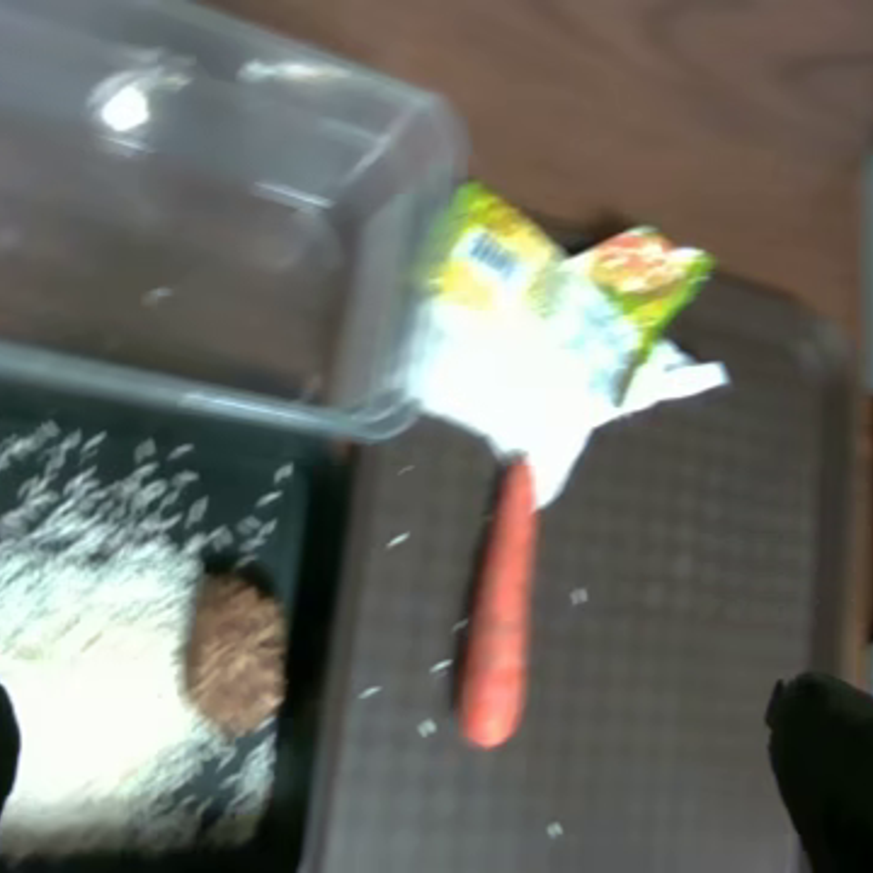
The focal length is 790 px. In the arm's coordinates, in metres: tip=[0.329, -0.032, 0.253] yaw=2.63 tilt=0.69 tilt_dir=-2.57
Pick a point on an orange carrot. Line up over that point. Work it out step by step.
Orange carrot: at (500, 609)
Where the gripper would land: (170, 595)
Gap right in the picture ≈ 0.147 m
Gap up in the picture ≈ -0.006 m
Picture right, in the arm's axes = (cos(yaw), sin(yaw)) = (cos(2.63), sin(2.63)) = (-0.872, 0.490)
Picture up, in the arm's axes = (-sin(yaw), cos(yaw)) = (-0.490, -0.872)
Move = gap right · picture right + gap up · picture up = 0.147 · (-0.872, 0.490) + (-0.006) · (-0.490, -0.872) = (-0.125, 0.077) m
New position = tip + move = (0.329, -0.032) + (-0.125, 0.077) = (0.204, 0.045) m
Distance to move = √((-0.125)² + 0.077²) = 0.147 m
Lined up before the move (within 0.02 m)? 0.147 ≥ 0.02, so no
